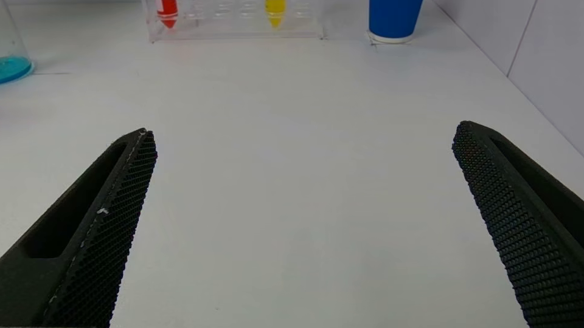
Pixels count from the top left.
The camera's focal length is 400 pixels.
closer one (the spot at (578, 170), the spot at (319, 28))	The spot at (578, 170)
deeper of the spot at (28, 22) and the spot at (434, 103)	The spot at (28, 22)
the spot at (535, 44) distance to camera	39.4 centimeters
